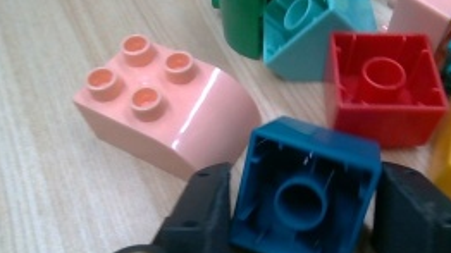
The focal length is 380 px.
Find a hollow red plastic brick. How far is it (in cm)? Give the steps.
Location: (386, 104)
Edges: (386, 35), (386, 147)
Apparent span = 147 - 35 = 112 px
Actual span: about 2.9 cm
Depth = focal length * actual span / apparent span = 380 * 2.9 / 112 = 9.8 cm
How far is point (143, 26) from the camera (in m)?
0.16
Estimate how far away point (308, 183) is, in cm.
8.0
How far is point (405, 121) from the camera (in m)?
0.09
